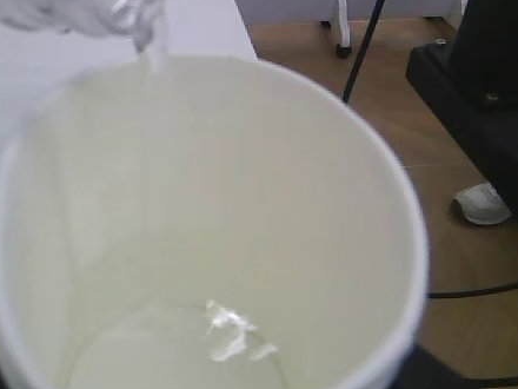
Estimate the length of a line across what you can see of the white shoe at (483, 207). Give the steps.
True size ≈ 10.4 cm
Opposite edges: (470, 188), (494, 224)
Size in pixels = √((494 - 470)² + (224 - 188)²) = 43 px
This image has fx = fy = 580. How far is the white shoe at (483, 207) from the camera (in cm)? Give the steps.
Depth = focal length × true size / size in pixels = 580 × 10.4 / 43 = 140.3 cm
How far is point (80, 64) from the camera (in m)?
0.464
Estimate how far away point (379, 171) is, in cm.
9.5
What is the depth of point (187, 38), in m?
0.498
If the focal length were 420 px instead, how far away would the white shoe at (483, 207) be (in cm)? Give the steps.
Depth = focal length × true size / size in pixels = 420 × 10.4 / 43 = 101.6 cm
